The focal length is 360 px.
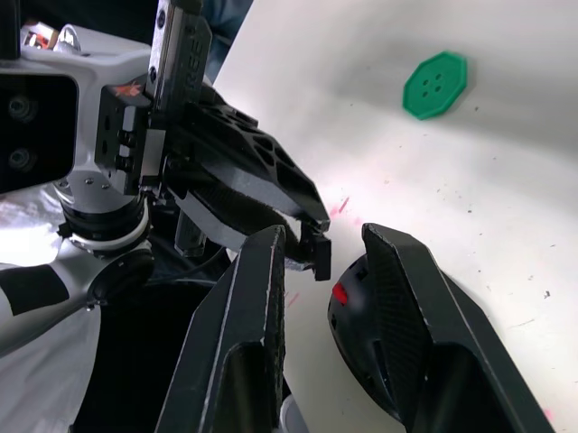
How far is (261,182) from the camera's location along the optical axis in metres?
0.114

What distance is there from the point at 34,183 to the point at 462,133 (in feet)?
0.708

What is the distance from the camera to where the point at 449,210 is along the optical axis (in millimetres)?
205

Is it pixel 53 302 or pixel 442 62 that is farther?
pixel 53 302

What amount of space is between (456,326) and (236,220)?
8.8 centimetres

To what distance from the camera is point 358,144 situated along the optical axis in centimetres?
28.2

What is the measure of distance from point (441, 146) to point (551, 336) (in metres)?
0.119

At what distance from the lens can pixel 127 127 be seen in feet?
0.429

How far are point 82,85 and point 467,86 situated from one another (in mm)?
209

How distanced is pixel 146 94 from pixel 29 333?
0.266 metres

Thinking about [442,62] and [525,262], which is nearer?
[525,262]

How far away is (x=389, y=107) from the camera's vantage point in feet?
0.870

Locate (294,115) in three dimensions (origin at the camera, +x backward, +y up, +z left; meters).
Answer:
(-0.372, 0.103, -0.007)

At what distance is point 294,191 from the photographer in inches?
4.45

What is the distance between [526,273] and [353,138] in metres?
0.164

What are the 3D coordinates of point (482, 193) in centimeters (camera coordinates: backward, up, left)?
(-19.1, 1.1, -10.6)

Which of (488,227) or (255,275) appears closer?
(255,275)

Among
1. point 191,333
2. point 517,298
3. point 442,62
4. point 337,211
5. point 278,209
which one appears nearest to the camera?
point 191,333

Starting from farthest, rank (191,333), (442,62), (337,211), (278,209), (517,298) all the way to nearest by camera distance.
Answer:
(337,211)
(442,62)
(517,298)
(278,209)
(191,333)

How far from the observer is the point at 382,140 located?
0.859ft

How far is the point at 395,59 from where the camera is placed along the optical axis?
0.903 ft

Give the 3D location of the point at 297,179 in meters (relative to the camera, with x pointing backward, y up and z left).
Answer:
(-0.116, 0.011, -0.003)

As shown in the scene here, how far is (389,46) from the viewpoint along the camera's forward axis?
0.935 feet
